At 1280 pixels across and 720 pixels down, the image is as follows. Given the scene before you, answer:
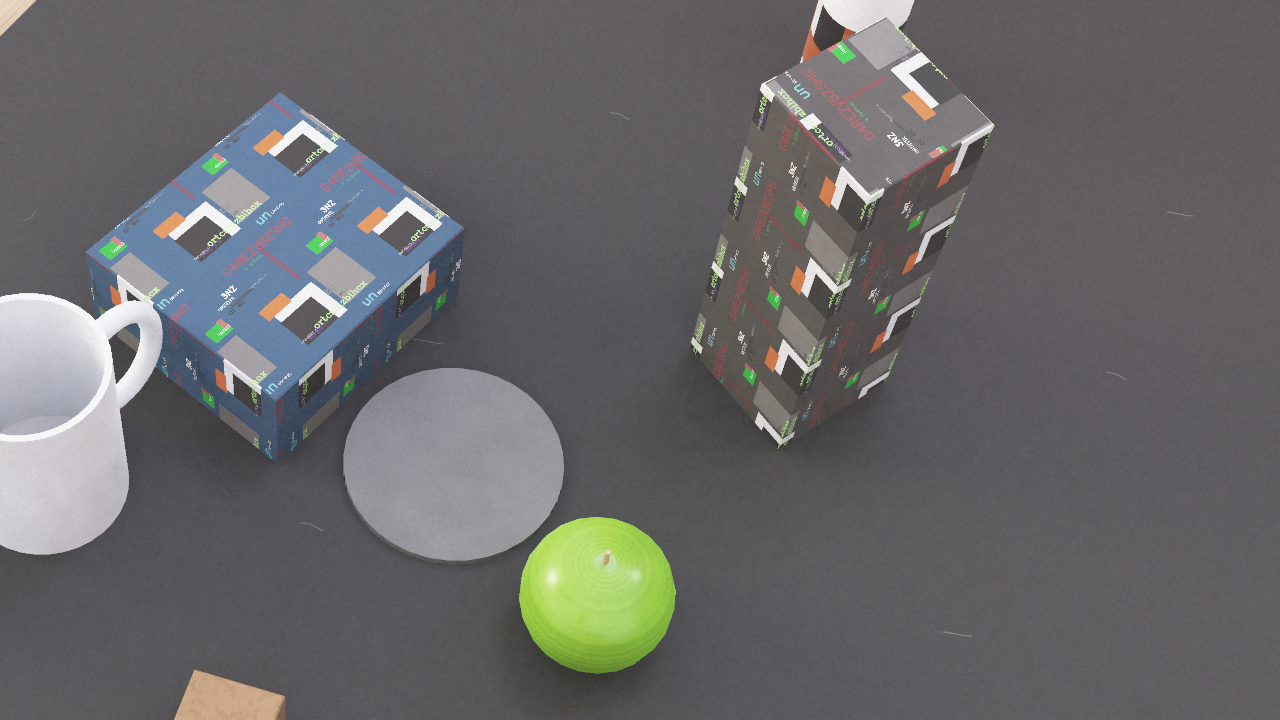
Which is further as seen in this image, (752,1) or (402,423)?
(752,1)

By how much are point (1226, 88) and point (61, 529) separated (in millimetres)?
682

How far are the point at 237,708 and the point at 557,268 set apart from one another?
0.30 m

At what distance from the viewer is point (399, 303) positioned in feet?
3.43

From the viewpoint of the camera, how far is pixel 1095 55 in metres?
1.25

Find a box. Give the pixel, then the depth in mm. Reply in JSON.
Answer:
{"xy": [834, 227], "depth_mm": 938}

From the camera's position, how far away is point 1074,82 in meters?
1.23

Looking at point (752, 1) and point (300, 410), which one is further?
point (752, 1)

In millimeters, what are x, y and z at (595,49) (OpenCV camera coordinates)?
(-24, -169, 1201)

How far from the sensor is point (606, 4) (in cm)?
121.9

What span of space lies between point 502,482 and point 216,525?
0.14m

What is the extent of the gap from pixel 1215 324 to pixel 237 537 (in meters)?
0.52

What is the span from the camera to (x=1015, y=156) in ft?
3.93

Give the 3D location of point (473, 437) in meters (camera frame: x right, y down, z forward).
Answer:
(-0.080, 0.037, 1.060)

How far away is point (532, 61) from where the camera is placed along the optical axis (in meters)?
1.19

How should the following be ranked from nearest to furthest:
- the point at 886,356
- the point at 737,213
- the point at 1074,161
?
the point at 737,213
the point at 886,356
the point at 1074,161

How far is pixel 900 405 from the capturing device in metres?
1.10

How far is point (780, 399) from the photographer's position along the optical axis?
1.05 meters
